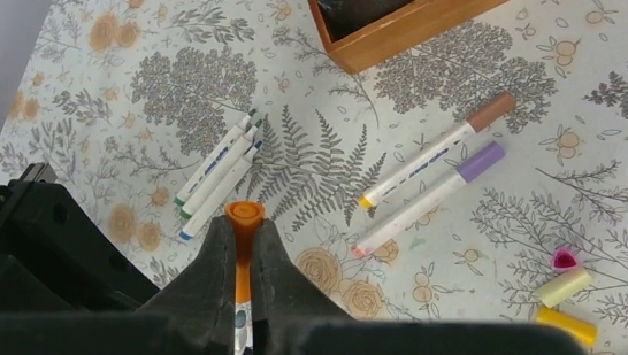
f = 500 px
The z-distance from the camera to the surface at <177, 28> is 48.4 cm.
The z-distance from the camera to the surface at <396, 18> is 33.7 cm.
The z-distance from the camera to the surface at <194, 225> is 43.0 cm.
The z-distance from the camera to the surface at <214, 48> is 46.0 cm.
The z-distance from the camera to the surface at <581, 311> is 31.6 cm.
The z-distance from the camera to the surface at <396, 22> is 34.0 cm.
